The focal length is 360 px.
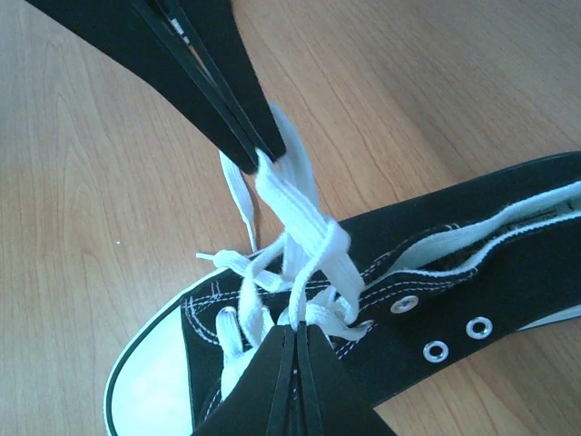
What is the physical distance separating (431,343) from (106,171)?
0.254m

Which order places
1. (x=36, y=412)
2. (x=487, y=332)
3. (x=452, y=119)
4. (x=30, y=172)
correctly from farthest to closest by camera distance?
1. (x=30, y=172)
2. (x=36, y=412)
3. (x=452, y=119)
4. (x=487, y=332)

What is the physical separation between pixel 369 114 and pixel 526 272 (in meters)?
0.124

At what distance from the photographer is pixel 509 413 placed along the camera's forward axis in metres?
0.144

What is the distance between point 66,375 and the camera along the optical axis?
8.70 inches

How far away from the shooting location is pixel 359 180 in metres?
0.201

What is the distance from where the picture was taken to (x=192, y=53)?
0.264 ft

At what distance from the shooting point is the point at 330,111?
224 mm

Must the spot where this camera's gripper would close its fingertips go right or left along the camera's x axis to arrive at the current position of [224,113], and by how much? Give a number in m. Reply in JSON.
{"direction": "left", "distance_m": 0.017}

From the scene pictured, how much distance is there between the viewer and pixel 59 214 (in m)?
0.273

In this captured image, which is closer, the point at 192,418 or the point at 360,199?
the point at 192,418

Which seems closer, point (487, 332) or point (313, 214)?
point (313, 214)

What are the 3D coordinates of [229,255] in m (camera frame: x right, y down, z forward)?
(-0.033, 0.021, 0.192)

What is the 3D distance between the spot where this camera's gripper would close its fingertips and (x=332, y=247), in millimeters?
28

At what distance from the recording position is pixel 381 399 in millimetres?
136

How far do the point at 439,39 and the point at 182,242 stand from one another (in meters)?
0.203

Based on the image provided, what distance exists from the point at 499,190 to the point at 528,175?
1.5 cm

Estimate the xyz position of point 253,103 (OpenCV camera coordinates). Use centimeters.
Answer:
(-0.9, -2.7, 8.4)

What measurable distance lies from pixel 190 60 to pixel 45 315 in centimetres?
24.4

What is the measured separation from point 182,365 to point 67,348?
0.398ft

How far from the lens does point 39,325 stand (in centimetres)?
24.2

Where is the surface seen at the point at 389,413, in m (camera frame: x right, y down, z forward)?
(0.044, 0.088, 0.158)

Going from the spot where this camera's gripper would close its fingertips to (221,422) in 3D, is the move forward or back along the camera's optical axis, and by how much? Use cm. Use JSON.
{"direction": "back", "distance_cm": 4.5}

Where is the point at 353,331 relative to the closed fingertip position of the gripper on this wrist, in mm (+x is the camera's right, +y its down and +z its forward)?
(21, 7, 31)

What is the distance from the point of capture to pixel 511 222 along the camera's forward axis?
13.6 cm

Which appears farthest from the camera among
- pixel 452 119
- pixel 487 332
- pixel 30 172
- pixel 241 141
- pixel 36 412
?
pixel 30 172
